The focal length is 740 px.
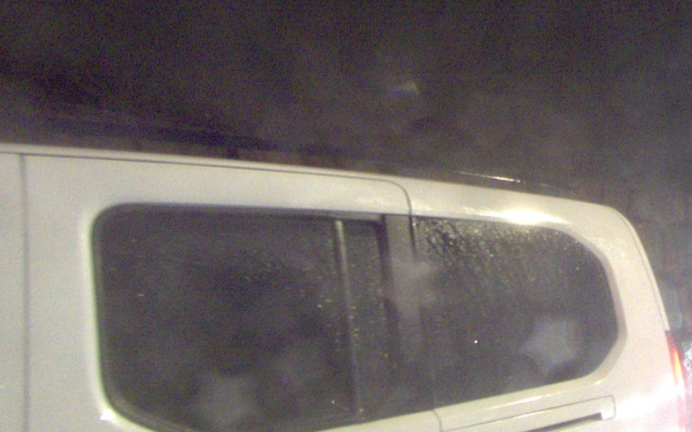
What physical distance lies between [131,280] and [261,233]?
314 millimetres

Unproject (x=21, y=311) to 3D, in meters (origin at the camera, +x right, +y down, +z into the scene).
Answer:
(-0.54, 0.16, 1.35)

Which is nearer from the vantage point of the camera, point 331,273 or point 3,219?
point 3,219

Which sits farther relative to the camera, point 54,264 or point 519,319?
point 519,319

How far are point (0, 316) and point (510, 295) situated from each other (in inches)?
51.4

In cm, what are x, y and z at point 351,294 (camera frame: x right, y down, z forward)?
(2, 19, 186)

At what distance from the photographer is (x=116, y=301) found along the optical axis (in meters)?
1.51

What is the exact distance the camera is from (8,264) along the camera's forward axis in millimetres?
1417

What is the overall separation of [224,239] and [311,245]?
0.21 metres

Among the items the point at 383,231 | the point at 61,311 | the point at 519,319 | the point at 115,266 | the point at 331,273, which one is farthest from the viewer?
the point at 519,319

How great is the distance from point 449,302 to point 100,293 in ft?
2.88

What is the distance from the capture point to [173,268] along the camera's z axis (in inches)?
63.8

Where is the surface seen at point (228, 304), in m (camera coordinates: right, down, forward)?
(-0.25, 0.19, 1.66)

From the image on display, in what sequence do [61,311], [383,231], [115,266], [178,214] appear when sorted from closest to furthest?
[61,311], [115,266], [178,214], [383,231]

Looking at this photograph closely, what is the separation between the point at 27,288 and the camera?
55.8 inches

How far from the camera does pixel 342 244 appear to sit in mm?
1853

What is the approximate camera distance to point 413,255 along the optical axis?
75.7 inches

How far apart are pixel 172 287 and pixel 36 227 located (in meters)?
0.27

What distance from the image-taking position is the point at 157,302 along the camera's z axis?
1.57 metres

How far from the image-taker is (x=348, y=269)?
182cm

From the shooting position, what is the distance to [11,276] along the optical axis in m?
1.41

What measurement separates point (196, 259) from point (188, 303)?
10cm

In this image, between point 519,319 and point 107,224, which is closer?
point 107,224
